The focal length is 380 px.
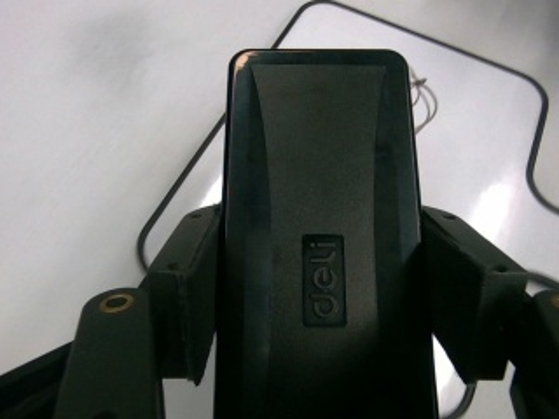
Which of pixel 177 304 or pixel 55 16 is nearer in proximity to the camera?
pixel 177 304

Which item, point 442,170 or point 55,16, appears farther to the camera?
point 55,16

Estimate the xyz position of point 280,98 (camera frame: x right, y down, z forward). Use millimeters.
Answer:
(0, -26, 88)

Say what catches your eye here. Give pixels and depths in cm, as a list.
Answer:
- eraser [320, 217]: 8.1 cm

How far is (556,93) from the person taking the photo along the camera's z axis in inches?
8.95

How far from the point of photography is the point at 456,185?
19.6cm

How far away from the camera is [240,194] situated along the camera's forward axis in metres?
0.083

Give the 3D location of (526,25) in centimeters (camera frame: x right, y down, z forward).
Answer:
(16.6, -12.4, 25.0)

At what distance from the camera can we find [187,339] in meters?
0.067

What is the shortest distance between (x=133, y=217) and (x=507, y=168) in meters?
0.197

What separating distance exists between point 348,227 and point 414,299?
0.066 feet

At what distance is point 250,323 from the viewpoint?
7.7 cm

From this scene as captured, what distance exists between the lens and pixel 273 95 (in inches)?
3.48

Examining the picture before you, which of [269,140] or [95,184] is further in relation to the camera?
[95,184]

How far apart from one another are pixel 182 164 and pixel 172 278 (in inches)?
5.72

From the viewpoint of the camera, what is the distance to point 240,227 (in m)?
0.082

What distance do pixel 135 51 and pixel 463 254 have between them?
0.756 ft

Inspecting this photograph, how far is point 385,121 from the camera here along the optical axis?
8.7cm
